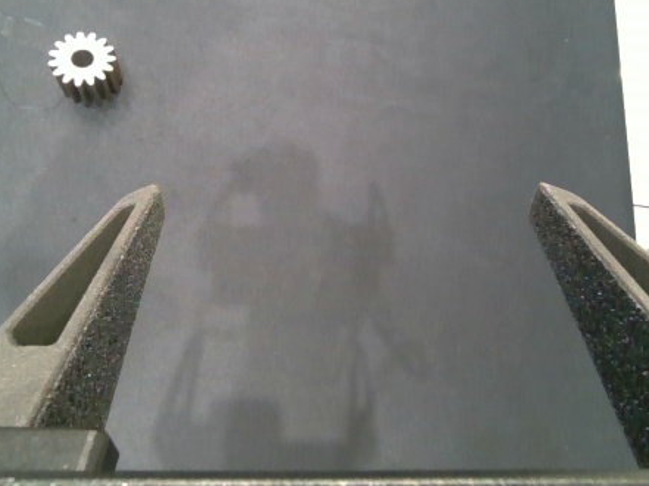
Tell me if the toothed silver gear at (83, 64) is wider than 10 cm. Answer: No.
